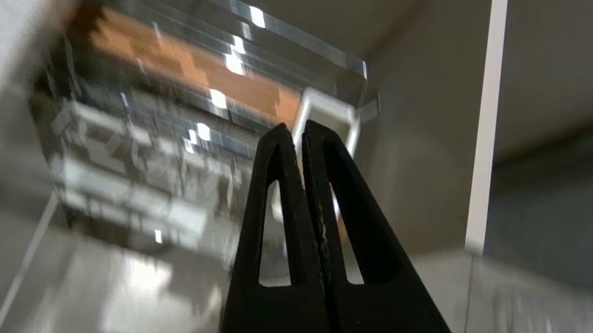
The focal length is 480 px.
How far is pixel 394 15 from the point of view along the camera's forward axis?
660mm

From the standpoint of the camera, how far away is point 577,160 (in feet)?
2.83

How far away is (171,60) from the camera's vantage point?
541 millimetres

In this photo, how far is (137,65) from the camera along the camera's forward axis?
546 mm

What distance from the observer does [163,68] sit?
0.55 m
